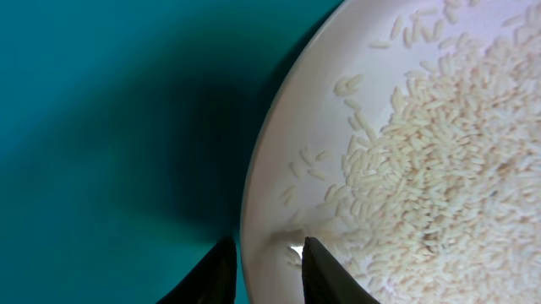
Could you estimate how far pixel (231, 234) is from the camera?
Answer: 10.1 centimeters
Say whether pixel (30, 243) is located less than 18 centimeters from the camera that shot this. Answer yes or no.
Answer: yes
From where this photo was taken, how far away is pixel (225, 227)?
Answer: 10.0 centimeters
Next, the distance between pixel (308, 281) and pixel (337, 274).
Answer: 2.1 centimeters
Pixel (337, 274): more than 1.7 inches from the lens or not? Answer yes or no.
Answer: yes
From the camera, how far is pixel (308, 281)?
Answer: 8.4 centimeters
